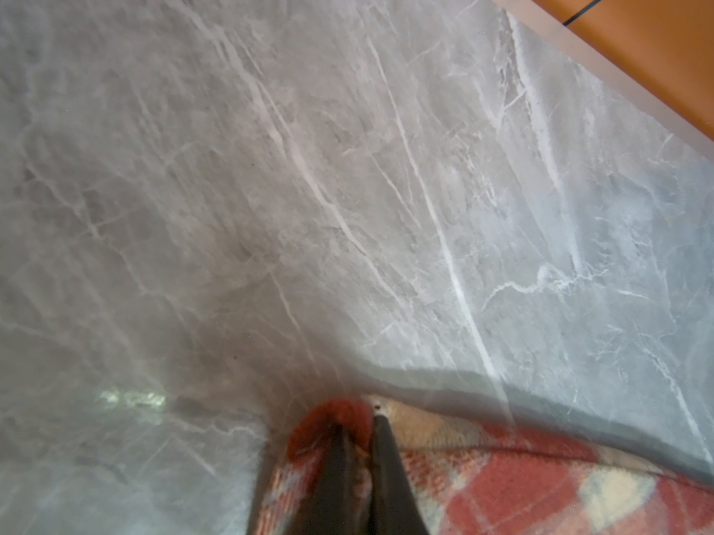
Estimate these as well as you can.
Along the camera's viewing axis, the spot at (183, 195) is 9.4 cm out.
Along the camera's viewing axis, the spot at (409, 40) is 11.7 cm out.
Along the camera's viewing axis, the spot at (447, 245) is 12.6 cm out.
